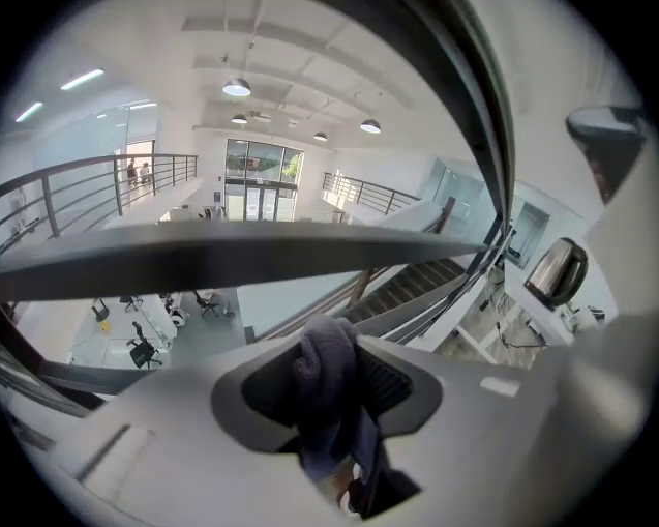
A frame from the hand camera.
Give me the direct distance from point [275, 123] to point [354, 308]. I need it in meters. A rough figure will do. Tell me briefly. approx 6.1 m
Tell me the distance from the viewpoint to point [395, 162]. I need it in meters. A rough figure will do. Tell me briefly. 3.8 m or so.
What is the Euclidean distance between point [252, 168] and point [211, 150]? I need it in meters. A rough figure will do. Answer in a sentence. That's roughly 1.8 m.
is point [211, 150] more distant from the lens than point [252, 168] no
Let me check the distance from point [395, 162] to point [237, 308]. I need it in meters. A rough figure will do. Tell me briefly. Looks like 5.8 m.
